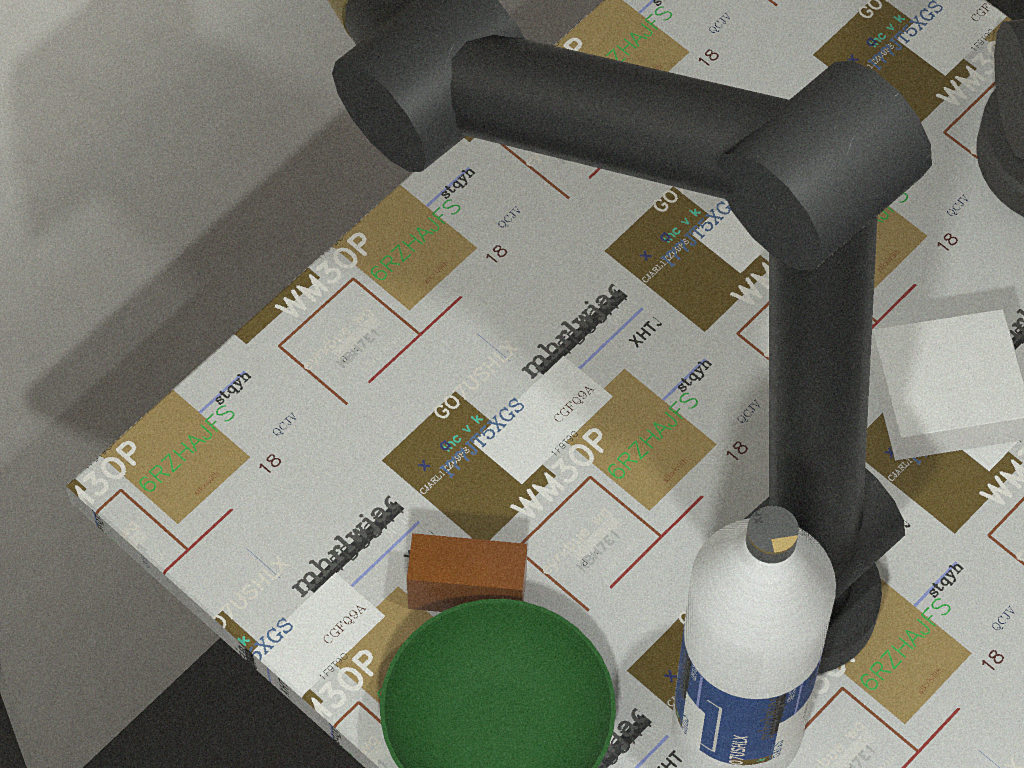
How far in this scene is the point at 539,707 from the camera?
86.36 inches

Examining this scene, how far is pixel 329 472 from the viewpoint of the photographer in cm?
227.7

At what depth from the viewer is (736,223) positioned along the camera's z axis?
237.0 centimetres

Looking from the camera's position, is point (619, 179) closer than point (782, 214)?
No

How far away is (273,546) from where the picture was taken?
2251 mm

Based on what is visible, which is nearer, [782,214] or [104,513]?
[782,214]

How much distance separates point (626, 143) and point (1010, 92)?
23.23 inches

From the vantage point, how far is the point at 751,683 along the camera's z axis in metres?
2.013

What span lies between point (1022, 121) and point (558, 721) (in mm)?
530

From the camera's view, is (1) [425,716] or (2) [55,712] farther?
(2) [55,712]

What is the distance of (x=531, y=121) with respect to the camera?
5.987ft

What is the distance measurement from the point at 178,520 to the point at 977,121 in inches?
25.84

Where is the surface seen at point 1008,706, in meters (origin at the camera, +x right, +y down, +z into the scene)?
(0.332, 0.216, 2.200)

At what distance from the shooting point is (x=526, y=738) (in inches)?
85.96

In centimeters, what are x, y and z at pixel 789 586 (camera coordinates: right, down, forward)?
(16.4, 12.0, 194.2)

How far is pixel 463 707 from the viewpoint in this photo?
219.3 centimetres

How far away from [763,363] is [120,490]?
0.459 meters
